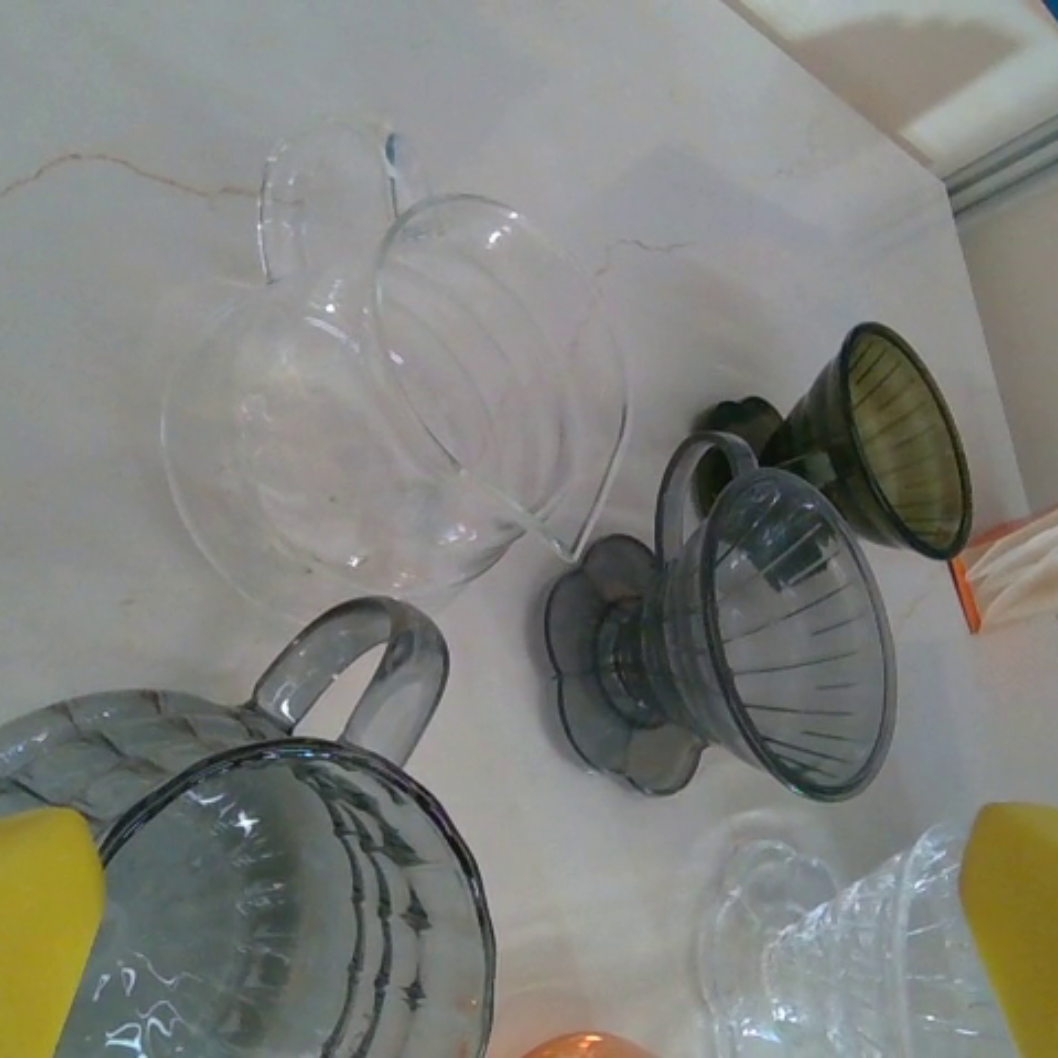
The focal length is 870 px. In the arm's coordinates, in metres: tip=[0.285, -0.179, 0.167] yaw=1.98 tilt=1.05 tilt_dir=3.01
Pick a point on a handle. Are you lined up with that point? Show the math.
Handle: pixel (411, 688)
Where the gripper would land if it went straight down: (94, 872)
Error right in the image ≈ 0.029 m
Error up in the image ≈ 0.033 m
Image right, in the arm's axes = (cos(yaw), sin(yaw)) = (cos(1.98), sin(1.98)) = (-0.398, 0.917)
Image up, in the arm's axes = (-sin(yaw), cos(yaw)) = (-0.917, -0.398)
Move = error right × image right + error up × image up = 0.029 × (-0.398, 0.917) + 0.033 × (-0.917, -0.398) = (-0.042, 0.013) m
Target = tip + move = (0.285, -0.179) + (-0.042, 0.013) = (0.243, -0.166) m
Distance to move = √((-0.042)² + 0.013²) = 0.044 m
Lined up (within 0.02 m)? 0.044 ≥ 0.02, so no
